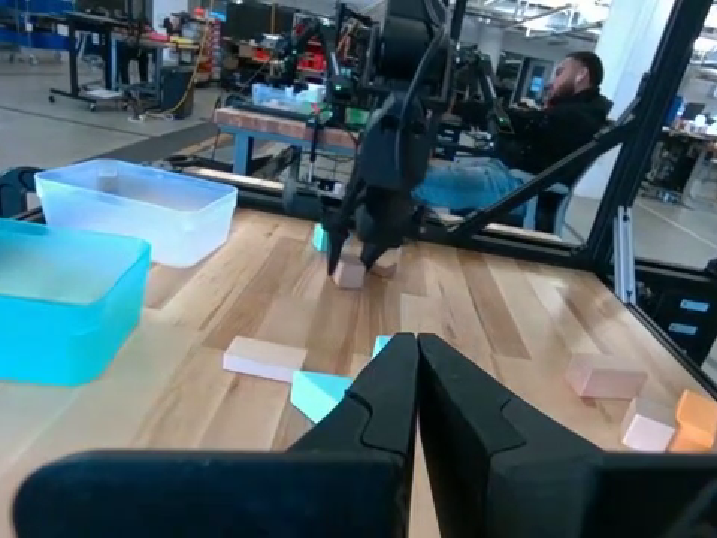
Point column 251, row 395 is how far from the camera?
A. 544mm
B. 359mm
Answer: B
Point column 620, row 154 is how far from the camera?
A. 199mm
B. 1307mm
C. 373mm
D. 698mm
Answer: D
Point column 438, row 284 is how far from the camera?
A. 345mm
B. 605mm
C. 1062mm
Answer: B
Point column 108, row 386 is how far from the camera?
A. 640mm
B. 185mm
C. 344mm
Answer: C
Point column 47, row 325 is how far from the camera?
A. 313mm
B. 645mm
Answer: A
